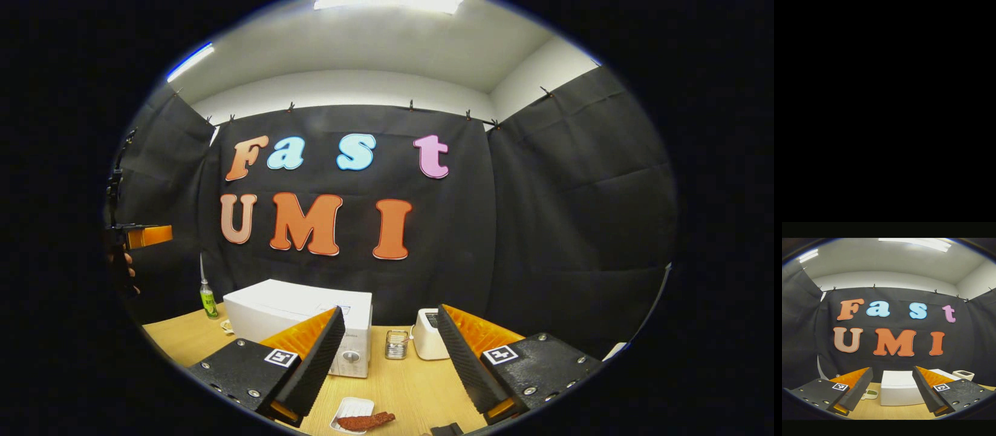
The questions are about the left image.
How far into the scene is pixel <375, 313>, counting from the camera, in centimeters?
Roughly 75.8 cm from the viewpoint.
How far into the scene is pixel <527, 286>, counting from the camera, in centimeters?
Roughly 61.3 cm from the viewpoint.
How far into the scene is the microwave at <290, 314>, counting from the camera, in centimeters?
Roughly 35.7 cm from the viewpoint.
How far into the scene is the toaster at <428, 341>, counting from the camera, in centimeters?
Roughly 45.8 cm from the viewpoint.
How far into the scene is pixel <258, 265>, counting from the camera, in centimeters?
Roughly 73.1 cm from the viewpoint.
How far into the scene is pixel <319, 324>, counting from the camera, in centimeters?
Roughly 11.4 cm from the viewpoint.
